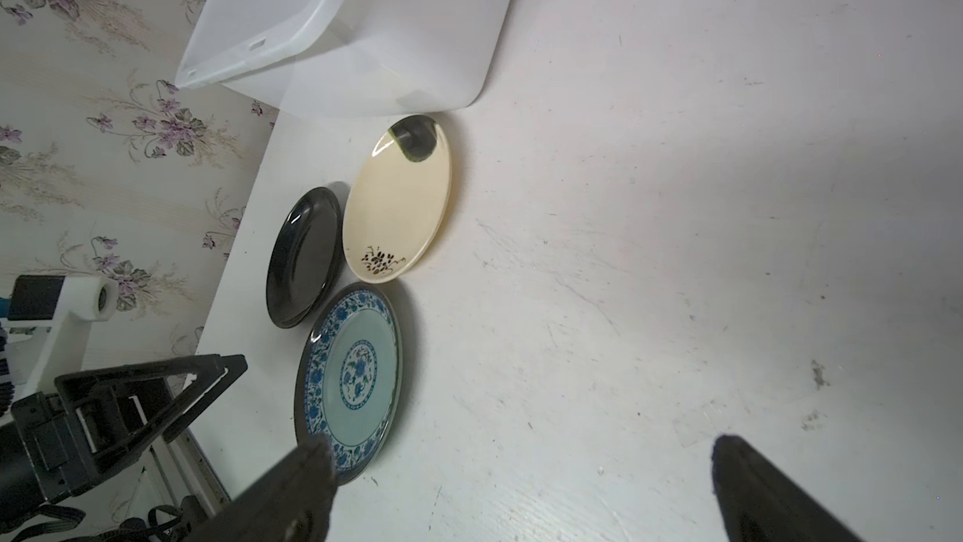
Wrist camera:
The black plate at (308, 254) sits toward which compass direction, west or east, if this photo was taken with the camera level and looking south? East.
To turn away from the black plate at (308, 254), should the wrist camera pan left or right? Right.
